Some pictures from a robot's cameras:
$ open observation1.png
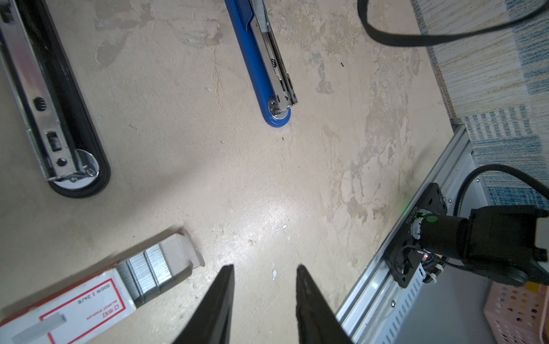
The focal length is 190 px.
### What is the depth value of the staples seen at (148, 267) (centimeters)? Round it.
17 cm

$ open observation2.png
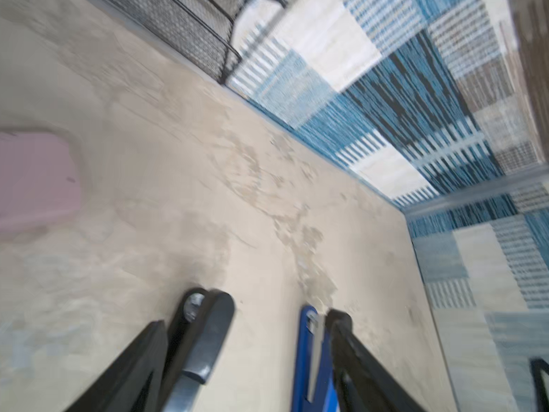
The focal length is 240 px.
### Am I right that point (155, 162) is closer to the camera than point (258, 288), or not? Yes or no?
yes

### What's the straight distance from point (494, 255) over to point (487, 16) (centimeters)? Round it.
58 cm

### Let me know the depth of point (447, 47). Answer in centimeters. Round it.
41 cm

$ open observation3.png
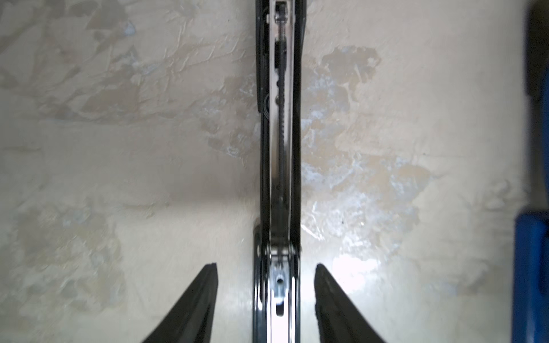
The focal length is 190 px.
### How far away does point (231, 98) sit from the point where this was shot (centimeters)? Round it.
13 cm

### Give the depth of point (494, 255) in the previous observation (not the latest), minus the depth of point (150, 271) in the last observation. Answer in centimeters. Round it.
57 cm

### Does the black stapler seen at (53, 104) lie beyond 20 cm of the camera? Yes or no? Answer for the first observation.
no

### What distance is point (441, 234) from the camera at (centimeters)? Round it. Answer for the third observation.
14 cm

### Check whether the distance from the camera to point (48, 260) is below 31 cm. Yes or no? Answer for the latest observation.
yes

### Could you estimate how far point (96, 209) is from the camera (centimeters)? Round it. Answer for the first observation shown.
16 cm

